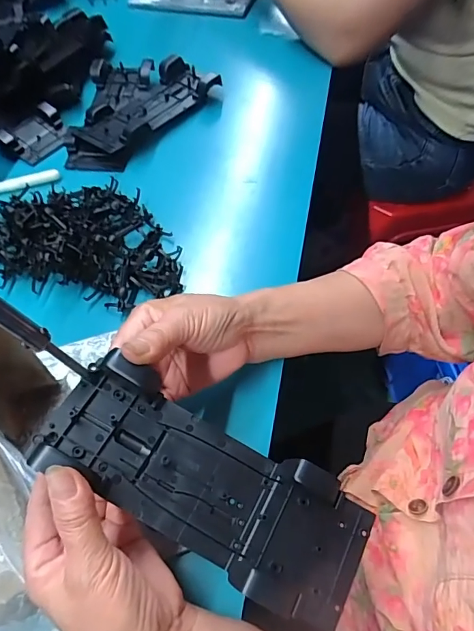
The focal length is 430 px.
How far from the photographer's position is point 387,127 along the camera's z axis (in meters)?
0.833

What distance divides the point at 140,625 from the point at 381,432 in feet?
1.023

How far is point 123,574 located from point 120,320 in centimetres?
24.4

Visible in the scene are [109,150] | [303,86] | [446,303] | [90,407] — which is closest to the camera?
[90,407]

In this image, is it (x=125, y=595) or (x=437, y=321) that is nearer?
(x=125, y=595)

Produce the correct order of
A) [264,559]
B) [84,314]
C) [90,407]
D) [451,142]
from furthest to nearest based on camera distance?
[451,142] > [84,314] > [90,407] > [264,559]

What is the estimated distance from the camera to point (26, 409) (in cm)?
33.8

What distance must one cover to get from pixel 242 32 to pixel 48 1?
31.2 cm

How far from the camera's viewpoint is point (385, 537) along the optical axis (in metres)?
0.330

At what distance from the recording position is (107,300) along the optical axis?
0.413 meters

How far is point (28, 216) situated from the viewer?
41.6 cm

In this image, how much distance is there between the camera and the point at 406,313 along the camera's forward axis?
371mm

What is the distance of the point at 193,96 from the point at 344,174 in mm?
528

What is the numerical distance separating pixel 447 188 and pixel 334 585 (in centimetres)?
79.7

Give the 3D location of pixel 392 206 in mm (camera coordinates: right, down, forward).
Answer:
(304, -199, 901)

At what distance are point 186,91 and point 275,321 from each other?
0.398 metres

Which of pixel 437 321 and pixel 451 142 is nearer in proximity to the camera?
pixel 437 321

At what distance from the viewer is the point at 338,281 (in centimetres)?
36.7

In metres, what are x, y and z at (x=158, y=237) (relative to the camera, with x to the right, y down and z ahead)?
(-0.082, -0.072, 0.458)

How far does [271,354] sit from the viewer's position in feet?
1.139

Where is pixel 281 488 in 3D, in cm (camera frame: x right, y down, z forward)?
(2.6, 10.6, 24.5)

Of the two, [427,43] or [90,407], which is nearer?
[90,407]

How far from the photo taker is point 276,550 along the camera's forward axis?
0.226m
